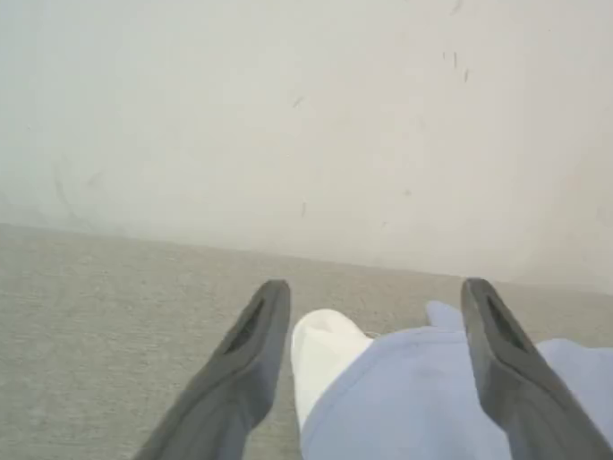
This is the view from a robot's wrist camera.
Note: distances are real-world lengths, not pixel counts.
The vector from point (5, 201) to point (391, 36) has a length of 45.1 centimeters.
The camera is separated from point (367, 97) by 49.4 centimeters.
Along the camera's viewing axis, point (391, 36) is 46.3 centimeters out.
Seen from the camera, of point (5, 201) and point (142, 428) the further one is point (5, 201).
